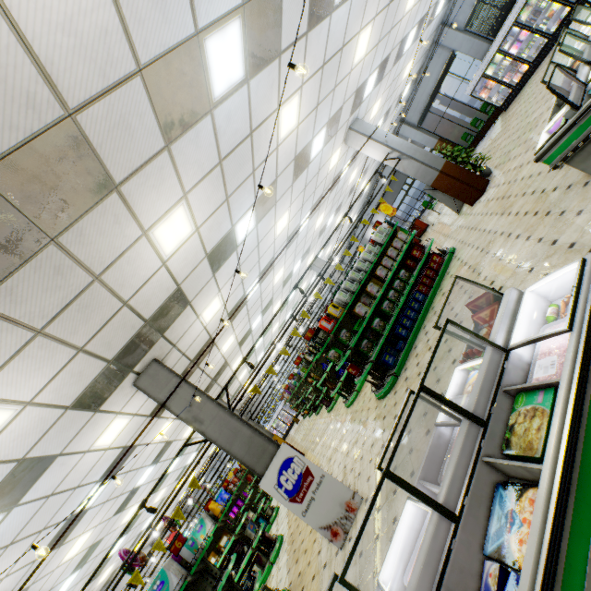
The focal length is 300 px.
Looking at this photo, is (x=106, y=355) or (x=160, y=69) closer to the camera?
(x=160, y=69)

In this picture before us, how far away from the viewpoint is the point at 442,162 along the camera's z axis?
9.94 m

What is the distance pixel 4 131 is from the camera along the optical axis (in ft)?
7.66

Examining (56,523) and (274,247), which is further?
(274,247)

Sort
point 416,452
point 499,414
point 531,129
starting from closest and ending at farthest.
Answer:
point 499,414, point 416,452, point 531,129

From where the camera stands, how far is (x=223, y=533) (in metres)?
8.63

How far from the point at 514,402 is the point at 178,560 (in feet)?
24.2

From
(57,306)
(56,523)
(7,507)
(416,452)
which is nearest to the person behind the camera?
(57,306)

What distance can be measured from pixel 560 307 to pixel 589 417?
1.07 metres

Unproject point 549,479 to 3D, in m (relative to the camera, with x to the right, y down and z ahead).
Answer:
(1.20, 0.87, 1.39)

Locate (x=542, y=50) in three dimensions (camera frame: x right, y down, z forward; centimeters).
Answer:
(1074, -1066, 1285)

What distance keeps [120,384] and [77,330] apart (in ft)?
7.42

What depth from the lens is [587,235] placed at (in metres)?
3.49

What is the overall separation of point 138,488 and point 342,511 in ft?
30.8

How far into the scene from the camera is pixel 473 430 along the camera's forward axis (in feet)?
6.56

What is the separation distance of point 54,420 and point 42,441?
41cm

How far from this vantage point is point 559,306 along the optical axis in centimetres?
228

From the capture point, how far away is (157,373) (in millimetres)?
6449

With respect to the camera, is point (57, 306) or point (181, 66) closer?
point (181, 66)

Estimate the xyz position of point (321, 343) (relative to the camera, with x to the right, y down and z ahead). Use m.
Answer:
(0.67, 1.21, 7.54)

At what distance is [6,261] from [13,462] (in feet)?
11.5

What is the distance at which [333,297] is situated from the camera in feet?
27.5

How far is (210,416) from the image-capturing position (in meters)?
6.19
